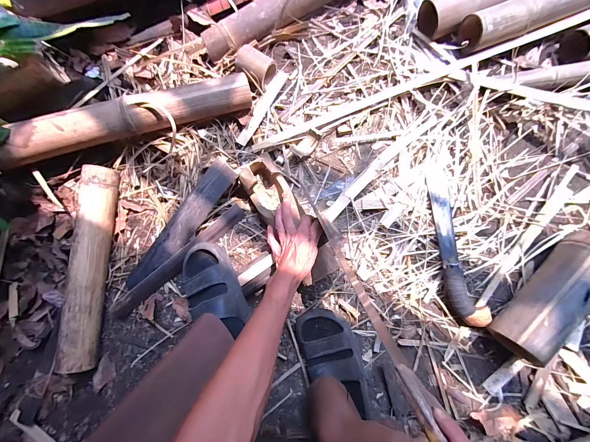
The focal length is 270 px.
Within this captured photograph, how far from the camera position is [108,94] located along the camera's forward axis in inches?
27.22

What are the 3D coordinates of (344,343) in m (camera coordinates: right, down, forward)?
(0.097, 0.241, 0.520)

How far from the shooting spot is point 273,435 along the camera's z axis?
1.753 ft

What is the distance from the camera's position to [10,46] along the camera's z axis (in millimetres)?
478

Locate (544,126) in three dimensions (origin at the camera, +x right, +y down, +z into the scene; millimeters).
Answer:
(548, -208, 581)

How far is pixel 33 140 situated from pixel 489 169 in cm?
95.5

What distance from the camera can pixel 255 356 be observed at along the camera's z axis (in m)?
0.314

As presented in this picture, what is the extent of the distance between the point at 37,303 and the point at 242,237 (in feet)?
1.706

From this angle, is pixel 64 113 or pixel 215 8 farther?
pixel 215 8

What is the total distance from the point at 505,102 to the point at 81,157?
3.169 ft

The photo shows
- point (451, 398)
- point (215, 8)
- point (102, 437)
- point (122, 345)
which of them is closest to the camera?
point (102, 437)

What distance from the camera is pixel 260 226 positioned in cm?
59.9

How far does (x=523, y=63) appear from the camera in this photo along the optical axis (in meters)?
0.608

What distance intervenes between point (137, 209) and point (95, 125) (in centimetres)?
19.7

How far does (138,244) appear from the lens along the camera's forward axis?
2.085 ft

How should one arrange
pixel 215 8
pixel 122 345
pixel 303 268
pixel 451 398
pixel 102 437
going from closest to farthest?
pixel 102 437, pixel 303 268, pixel 451 398, pixel 122 345, pixel 215 8

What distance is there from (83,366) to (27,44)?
0.624m

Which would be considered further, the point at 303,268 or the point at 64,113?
the point at 64,113

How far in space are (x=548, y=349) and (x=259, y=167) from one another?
2.063 feet

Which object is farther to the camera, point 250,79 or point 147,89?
point 147,89

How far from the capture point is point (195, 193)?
55.5cm

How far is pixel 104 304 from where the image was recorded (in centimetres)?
60.8

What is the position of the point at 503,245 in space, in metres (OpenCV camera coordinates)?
(0.432, 0.050, 0.548)
